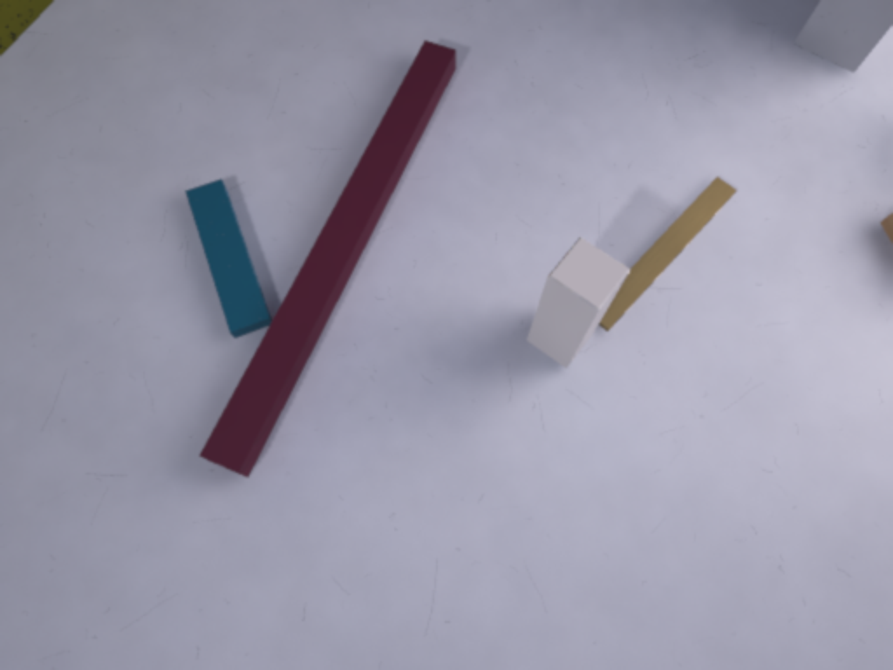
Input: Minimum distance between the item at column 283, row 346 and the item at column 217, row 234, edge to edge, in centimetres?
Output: Approximately 0.5 cm.
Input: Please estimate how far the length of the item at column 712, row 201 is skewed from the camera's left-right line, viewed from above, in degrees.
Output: Approximately 47°.
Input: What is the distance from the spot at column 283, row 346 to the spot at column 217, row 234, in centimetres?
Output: Approximately 8.6 cm.
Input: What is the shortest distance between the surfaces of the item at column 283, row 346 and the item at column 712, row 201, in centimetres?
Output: Approximately 13.4 cm.
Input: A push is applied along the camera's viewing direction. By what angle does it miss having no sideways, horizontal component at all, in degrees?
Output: Approximately 22°.
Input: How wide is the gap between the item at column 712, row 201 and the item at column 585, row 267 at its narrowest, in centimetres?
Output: Approximately 0.7 cm.
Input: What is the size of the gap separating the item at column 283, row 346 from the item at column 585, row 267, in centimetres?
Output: Approximately 10.8 cm.
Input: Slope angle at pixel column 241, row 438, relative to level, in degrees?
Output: Approximately 0°.
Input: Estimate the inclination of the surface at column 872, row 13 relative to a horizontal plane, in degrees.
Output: Approximately 90°.
